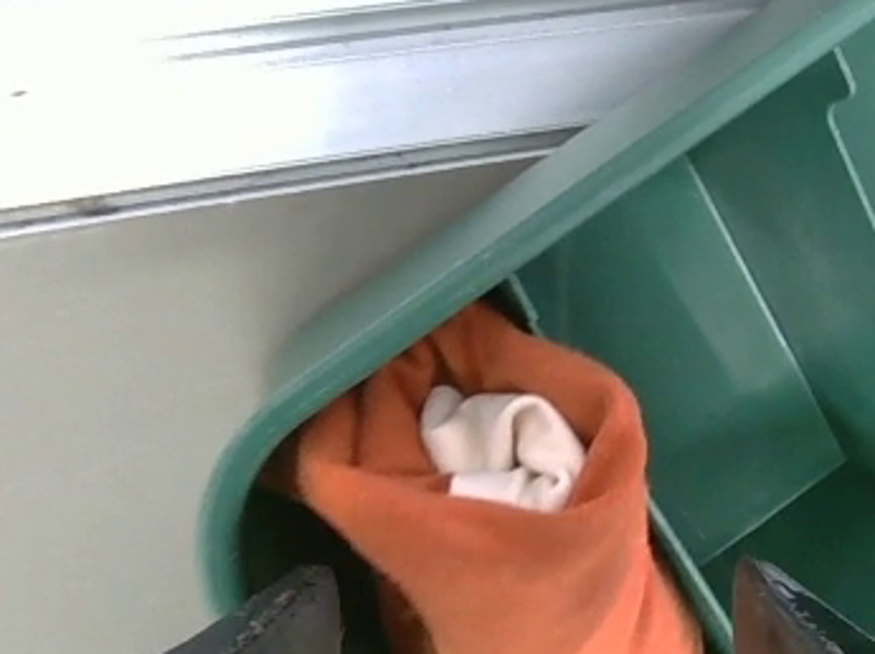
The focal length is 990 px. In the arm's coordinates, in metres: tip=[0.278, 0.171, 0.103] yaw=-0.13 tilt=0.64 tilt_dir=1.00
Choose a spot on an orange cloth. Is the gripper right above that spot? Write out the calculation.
Orange cloth: at (549, 647)
Going straight down, the gripper lands at: (531, 587)
Error right in the image: about 0.003 m
Error up in the image: about -0.011 m
Image right, in the arm's axes = (cos(yaw), sin(yaw)) = (cos(-0.13), sin(-0.13)) = (0.992, -0.130)
Image up, in the arm's axes = (-sin(yaw), cos(yaw)) = (0.130, 0.992)
Move = error right * image right + error up * image up = 0.003 * (0.992, -0.130) + (-0.011) * (0.130, 0.992) = (0.002, -0.011) m
New position = tip + move = (0.278, 0.171) + (0.002, -0.011) = (0.280, 0.160) m
Distance to move = sqrt(0.002^2 + (-0.011)^2) = 0.011 m
Lined up (within 0.02 m)? 0.011 < 0.02, so yes
